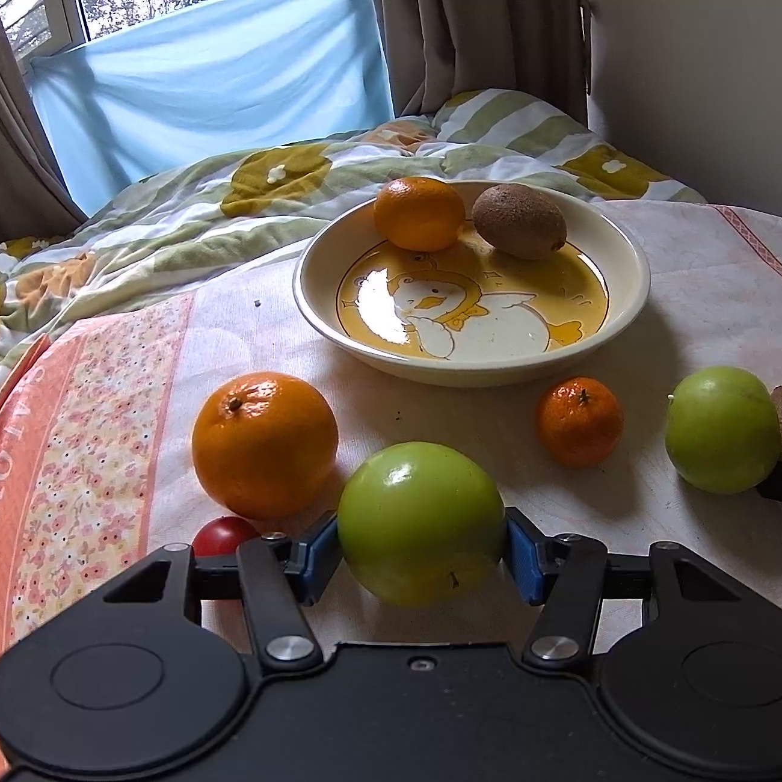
Dragging both straight at the camera, does the green apple located at (421, 525) reach it after the kiwi located at (514, 218)?
[A] yes [B] no
B
If y counts upward from the bottom of the image, does min(y of the kiwi located at (514, 218), y of the green apple located at (421, 525)) equal the y of the kiwi located at (514, 218)?
[A] yes [B] no
B
Would the kiwi located at (514, 218) lead if the kiwi located at (514, 218) and the green apple located at (421, 525) got reeled in toward the camera together?
[A] no [B] yes
A
